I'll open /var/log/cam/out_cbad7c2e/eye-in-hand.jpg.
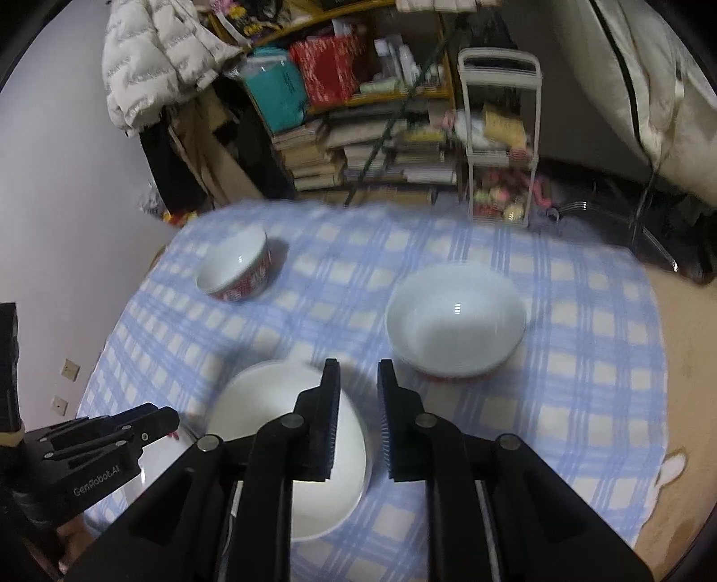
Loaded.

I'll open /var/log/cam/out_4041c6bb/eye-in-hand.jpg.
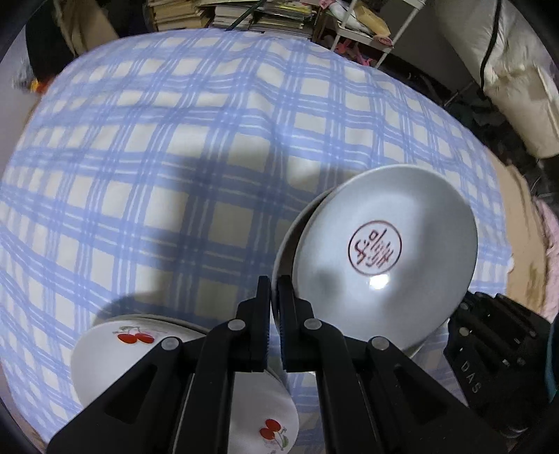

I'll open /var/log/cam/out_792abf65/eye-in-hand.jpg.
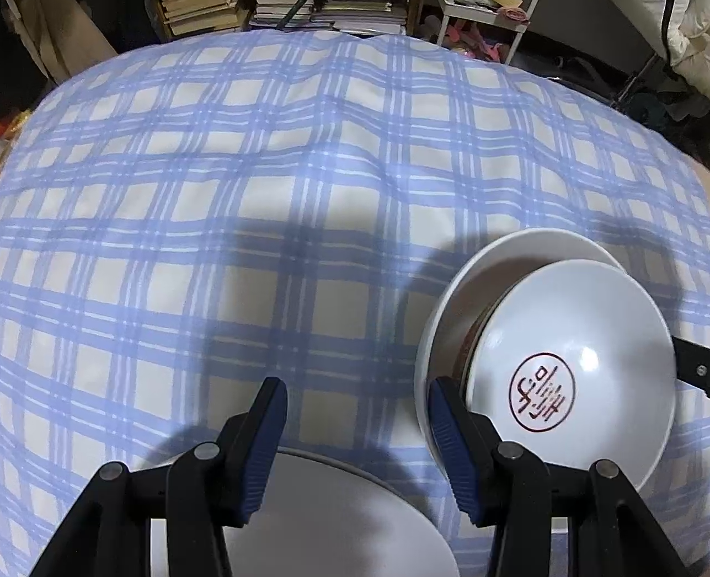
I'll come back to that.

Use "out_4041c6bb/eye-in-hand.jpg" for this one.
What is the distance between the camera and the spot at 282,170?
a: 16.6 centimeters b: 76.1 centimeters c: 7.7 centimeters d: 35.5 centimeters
a: 16.6 centimeters
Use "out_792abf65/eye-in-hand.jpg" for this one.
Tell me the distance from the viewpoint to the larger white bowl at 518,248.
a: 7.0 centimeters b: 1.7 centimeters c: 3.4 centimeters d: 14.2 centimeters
d: 14.2 centimeters
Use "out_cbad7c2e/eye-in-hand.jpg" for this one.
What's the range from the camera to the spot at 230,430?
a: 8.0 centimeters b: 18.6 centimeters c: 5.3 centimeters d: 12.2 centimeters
b: 18.6 centimeters
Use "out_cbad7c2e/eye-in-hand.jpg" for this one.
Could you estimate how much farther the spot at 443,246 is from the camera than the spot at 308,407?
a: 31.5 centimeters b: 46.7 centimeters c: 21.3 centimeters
c: 21.3 centimeters
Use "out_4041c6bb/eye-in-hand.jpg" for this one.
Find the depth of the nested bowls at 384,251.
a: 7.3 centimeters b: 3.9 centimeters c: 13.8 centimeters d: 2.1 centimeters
c: 13.8 centimeters
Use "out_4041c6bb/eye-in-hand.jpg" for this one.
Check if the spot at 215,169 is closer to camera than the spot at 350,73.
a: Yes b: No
a: Yes
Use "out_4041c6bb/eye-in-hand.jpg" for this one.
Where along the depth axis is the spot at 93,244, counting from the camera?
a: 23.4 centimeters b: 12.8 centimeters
b: 12.8 centimeters
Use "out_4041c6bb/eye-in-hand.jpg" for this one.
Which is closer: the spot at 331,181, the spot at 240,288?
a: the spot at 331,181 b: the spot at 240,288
b: the spot at 240,288
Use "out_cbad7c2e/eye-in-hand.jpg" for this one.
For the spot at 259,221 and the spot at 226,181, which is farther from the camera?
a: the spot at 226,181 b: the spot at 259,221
a: the spot at 226,181
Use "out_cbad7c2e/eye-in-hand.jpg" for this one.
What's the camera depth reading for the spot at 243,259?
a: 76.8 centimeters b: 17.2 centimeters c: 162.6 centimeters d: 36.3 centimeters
d: 36.3 centimeters
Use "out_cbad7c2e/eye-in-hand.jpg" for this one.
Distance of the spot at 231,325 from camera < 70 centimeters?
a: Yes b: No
a: Yes
